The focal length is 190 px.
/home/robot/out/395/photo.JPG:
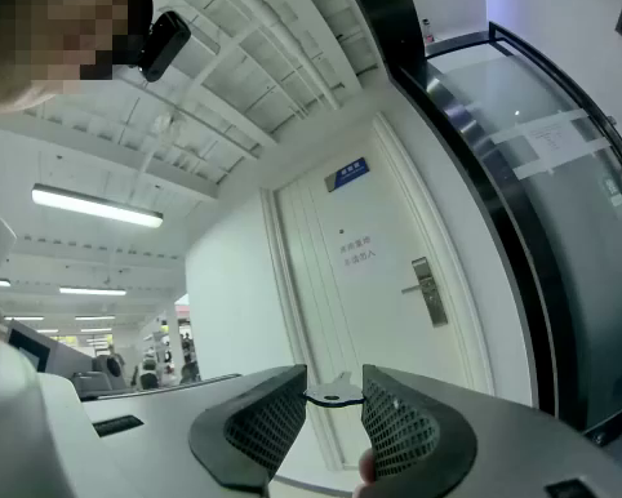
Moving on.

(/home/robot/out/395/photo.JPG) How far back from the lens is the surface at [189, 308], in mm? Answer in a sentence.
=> Measured from the camera, the surface at [189, 308] is 1933 mm away.
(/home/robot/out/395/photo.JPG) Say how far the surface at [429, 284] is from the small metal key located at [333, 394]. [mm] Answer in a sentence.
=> The surface at [429, 284] and the small metal key located at [333, 394] are 888 mm apart.
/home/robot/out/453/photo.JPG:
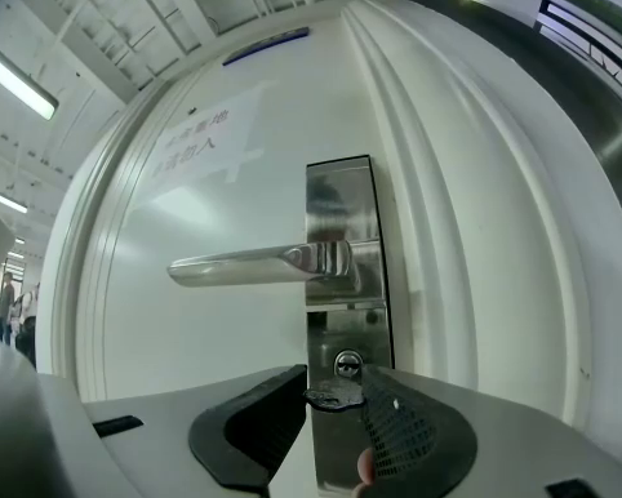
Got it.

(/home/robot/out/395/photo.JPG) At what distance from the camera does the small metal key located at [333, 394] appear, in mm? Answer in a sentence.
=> The camera sees the small metal key located at [333, 394] at a depth of 87 mm.
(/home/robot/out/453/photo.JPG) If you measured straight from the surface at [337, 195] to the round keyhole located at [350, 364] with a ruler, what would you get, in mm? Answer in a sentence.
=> The round keyhole located at [350, 364] lies at a distance from the surface at [337, 195] of about 145 mm.
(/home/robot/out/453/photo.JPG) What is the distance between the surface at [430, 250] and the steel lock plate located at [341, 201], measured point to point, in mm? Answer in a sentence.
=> The distance separating the surface at [430, 250] and the steel lock plate located at [341, 201] is roughly 91 mm.
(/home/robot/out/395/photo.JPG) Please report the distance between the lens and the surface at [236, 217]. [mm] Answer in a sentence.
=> From where the picture was taken, the surface at [236, 217] is about 1719 mm away.
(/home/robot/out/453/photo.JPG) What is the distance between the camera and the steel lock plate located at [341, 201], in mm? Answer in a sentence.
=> Seen from the camera, the steel lock plate located at [341, 201] lies at a depth of 176 mm.
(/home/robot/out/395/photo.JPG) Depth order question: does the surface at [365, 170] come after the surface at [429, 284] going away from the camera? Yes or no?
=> yes
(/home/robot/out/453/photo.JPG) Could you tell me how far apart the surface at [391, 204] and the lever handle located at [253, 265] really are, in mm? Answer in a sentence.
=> Measured in 3D, the distance from the surface at [391, 204] to the lever handle located at [253, 265] is 127 mm.
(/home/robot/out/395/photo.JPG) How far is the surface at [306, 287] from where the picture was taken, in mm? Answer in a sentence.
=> The camera is separated from the surface at [306, 287] by 1179 mm.
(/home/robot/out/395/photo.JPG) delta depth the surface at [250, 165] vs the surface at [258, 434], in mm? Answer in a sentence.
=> Depth-wise, the surface at [250, 165] exceeds the surface at [258, 434] by 1753 mm.
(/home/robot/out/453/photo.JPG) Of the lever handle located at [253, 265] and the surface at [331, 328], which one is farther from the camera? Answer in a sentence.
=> Of the surface at [331, 328] and the lever handle located at [253, 265], the camera is farther from the surface at [331, 328].
